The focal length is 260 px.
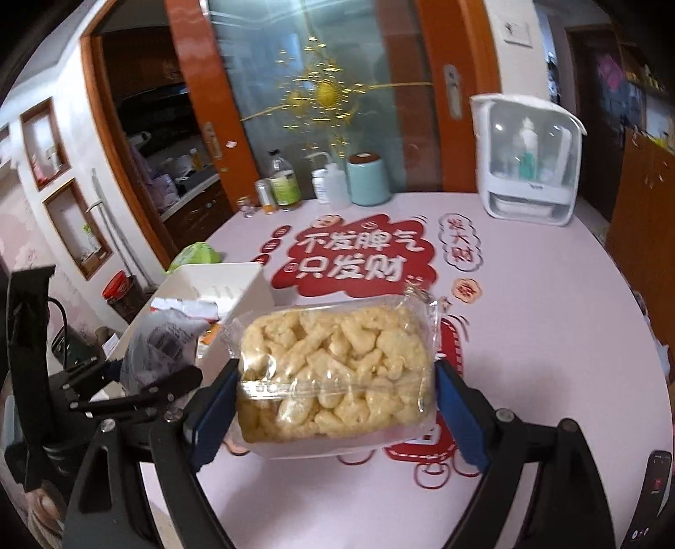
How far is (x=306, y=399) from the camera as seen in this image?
0.10 metres

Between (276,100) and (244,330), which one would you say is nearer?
(244,330)

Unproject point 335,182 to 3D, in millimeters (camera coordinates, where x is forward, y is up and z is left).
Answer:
(653, 291, 10)

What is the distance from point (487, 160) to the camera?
440 millimetres

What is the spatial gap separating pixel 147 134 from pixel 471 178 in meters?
1.69

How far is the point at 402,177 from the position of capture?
72.4 centimetres

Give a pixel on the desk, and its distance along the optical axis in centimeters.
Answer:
(549, 321), 29.8 centimeters

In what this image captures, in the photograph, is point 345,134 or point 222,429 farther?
point 345,134

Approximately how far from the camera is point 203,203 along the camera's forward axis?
60.59 inches

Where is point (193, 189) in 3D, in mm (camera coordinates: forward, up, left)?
(1470, 695, 997)

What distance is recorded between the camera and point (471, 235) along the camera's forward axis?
49.3 centimetres

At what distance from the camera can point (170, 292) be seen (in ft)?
1.50

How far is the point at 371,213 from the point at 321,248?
6.95 inches

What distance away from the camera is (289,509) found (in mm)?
205

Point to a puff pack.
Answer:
(336, 372)

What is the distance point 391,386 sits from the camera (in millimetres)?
96

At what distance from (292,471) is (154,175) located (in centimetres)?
172.1

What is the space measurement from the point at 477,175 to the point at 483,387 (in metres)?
0.58

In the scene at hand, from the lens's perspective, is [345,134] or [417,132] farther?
[345,134]
